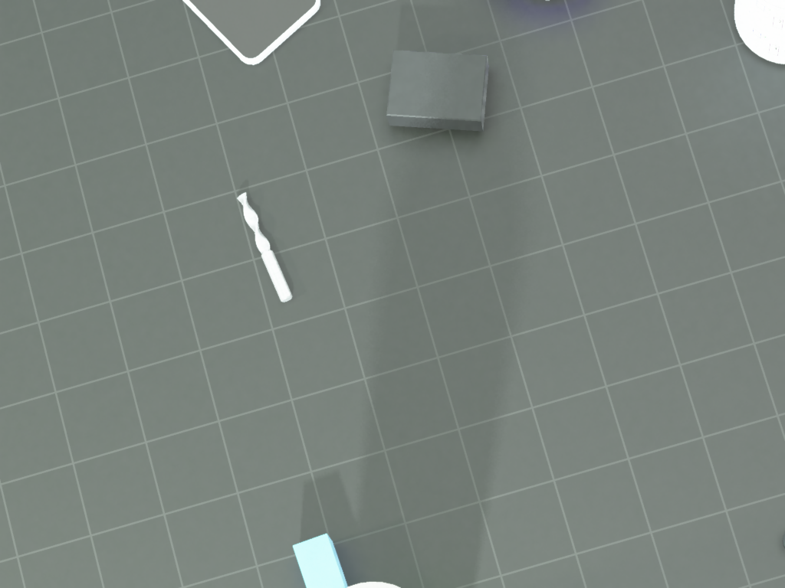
The vector from the box at [438, 90] to the spot at pixel [264, 54] has a length of 0.13 meters.
The segment joining the spot at pixel [331, 204] and the spot at pixel [40, 192] has a length of 0.20 meters.
Taking depth into account, the spot at pixel [185, 134] and the spot at pixel [130, 49] are 0.07 meters apart.
